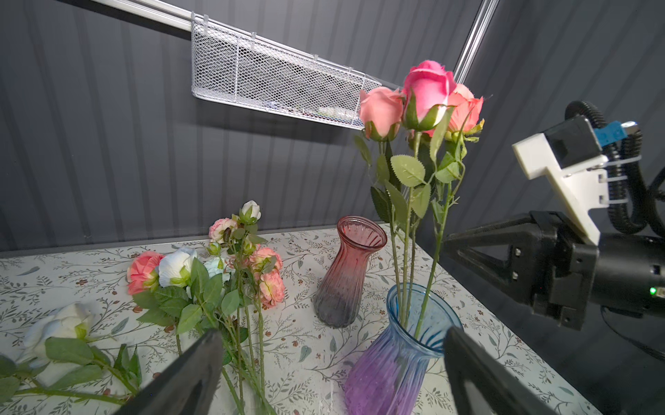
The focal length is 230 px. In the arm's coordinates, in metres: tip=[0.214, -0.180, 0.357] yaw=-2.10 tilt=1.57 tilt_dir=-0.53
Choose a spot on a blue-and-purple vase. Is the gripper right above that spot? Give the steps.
Blue-and-purple vase: pixel (392, 366)
Spot straight below the gripper: below the picture
Error right in the picture ≈ 0.131 m
Error up in the picture ≈ 0.122 m
Picture right, in the arm's axes = (cos(yaw), sin(yaw)) = (cos(-2.10), sin(-2.10)) = (-0.505, -0.863)
Picture up, in the arm's axes = (-sin(yaw), cos(yaw)) = (0.863, -0.505)
Move = error right × picture right + error up × picture up = 0.131 × (-0.505, -0.863) + 0.122 × (0.863, -0.505) = (0.039, -0.175) m
Target = tip + move = (0.214, -0.180) + (0.039, -0.175) = (0.253, -0.355) m
Distance to move = √(0.039² + (-0.175)²) = 0.179 m
Lined up (within 0.02 m)? 0.179 ≥ 0.02, so no
